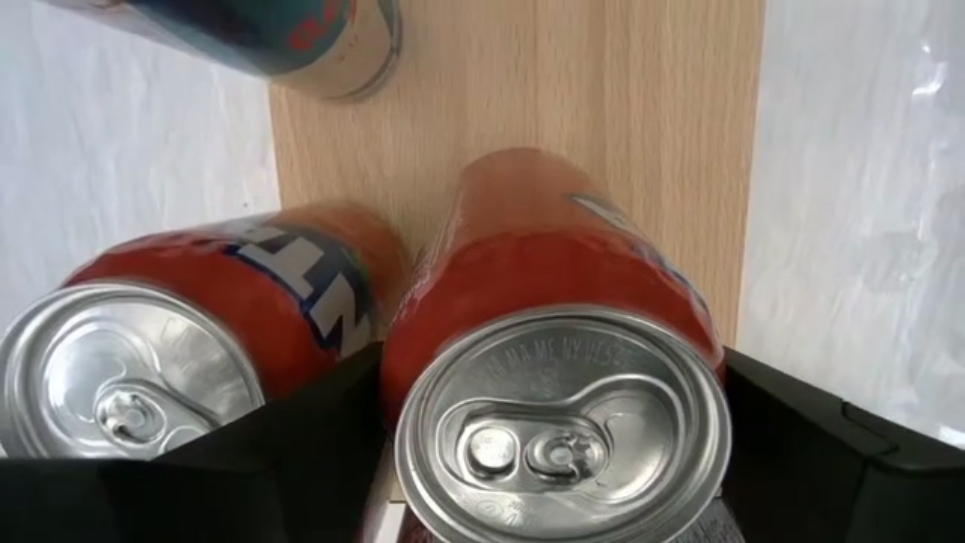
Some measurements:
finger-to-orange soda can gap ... 0.035 m.
